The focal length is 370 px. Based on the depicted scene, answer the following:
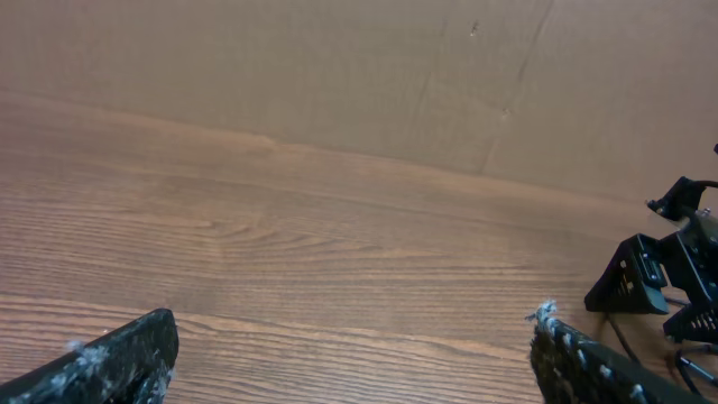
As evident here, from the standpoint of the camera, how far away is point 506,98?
590mm

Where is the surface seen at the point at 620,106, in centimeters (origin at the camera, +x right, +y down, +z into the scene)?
(43.6, -16.3, 60.5)

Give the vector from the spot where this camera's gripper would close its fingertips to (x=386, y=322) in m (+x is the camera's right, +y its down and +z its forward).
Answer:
(0.023, 0.071, 0.224)

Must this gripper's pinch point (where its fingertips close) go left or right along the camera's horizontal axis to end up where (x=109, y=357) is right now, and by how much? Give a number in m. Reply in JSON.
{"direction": "left", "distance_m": 0.047}

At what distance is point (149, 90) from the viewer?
1.829ft

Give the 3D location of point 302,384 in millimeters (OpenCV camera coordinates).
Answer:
(-41, 128, 256)

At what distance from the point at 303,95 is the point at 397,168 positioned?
0.191 m

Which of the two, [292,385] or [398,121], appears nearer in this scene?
[292,385]

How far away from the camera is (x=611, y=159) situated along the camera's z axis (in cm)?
65.4

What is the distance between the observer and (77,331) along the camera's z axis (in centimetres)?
25.3

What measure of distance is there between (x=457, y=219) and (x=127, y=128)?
489 mm

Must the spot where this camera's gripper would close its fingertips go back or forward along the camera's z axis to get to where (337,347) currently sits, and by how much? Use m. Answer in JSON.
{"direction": "forward", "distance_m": 0.191}

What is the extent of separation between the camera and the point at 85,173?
0.411 metres

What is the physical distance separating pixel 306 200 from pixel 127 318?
23.8cm

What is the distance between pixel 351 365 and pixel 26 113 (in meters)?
0.563

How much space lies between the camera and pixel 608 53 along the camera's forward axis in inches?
22.13

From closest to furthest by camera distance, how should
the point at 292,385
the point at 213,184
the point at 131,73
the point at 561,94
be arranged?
the point at 292,385, the point at 213,184, the point at 131,73, the point at 561,94

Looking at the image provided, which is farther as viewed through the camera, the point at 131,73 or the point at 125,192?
the point at 131,73

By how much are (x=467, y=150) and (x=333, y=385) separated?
0.479 metres

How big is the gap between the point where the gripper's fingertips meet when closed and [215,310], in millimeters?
235

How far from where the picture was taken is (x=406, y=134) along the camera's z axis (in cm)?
61.3

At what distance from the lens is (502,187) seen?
0.626 m

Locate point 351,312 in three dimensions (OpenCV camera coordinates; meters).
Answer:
(-0.008, 0.096, 0.320)

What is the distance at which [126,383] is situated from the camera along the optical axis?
0.074 m

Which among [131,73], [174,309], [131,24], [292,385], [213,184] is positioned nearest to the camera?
[292,385]

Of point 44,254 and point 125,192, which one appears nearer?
point 44,254

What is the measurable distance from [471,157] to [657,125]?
32.6 cm
